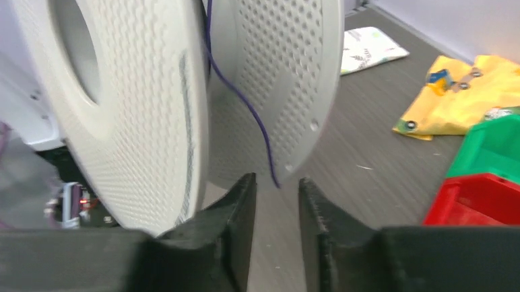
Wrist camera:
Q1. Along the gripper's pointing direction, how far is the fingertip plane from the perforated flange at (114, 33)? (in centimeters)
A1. 1.3

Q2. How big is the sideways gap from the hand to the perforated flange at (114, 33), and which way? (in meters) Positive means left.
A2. 0.055

